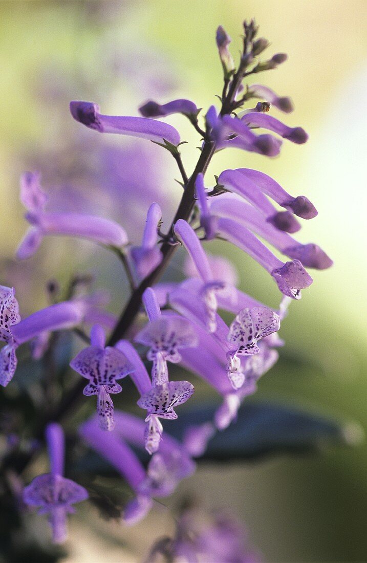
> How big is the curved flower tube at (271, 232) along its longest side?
1.0 inches
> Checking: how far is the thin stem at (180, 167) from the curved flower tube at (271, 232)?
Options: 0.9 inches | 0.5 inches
0.9 inches
